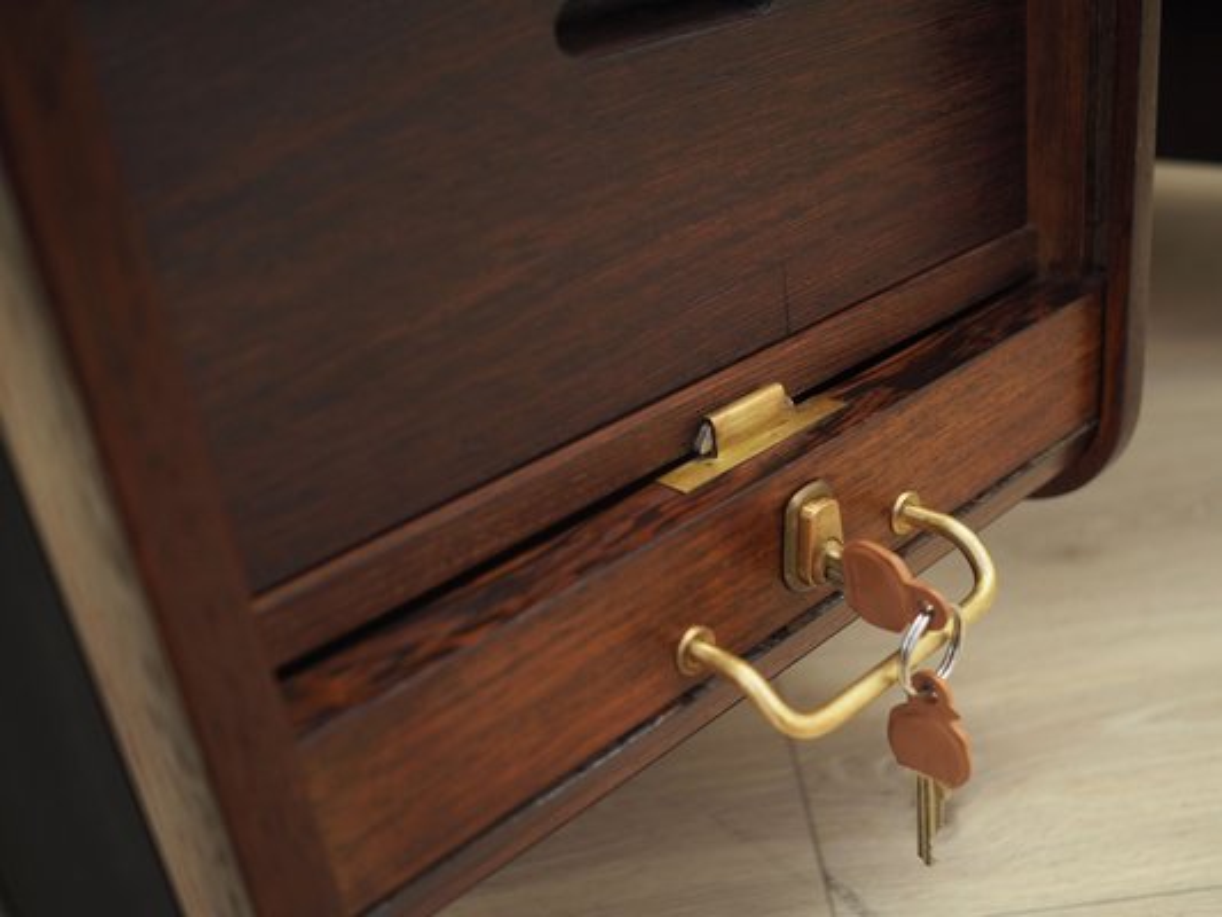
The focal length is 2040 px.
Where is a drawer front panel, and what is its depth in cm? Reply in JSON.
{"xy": [649, 578], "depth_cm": 56.8}
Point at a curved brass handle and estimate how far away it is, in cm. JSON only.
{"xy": [876, 677], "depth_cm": 57.7}
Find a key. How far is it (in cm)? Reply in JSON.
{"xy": [931, 753], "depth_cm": 59.9}
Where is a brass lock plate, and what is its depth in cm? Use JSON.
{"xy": [746, 434], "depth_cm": 61.5}
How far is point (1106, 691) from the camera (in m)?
0.813
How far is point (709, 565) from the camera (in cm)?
58.3
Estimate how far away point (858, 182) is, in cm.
63.8
